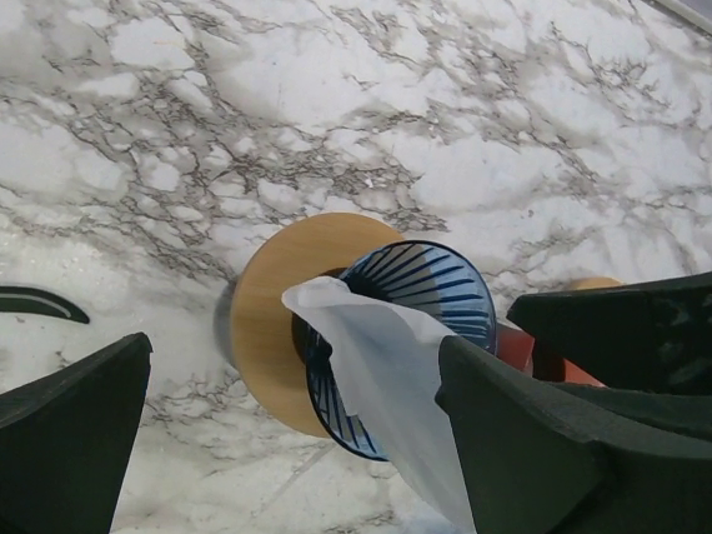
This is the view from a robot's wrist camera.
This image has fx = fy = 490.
Q1. If we only count the gripper's forward direction, how far is the filter at (x=425, y=277) from the fingertips?
A. 13.2 cm
B. 6.7 cm
A1. B

Q2. Sideways move to line up with the filter at (x=425, y=277), please.
A. 5.7 cm left
B. 5.7 cm right
A2. B

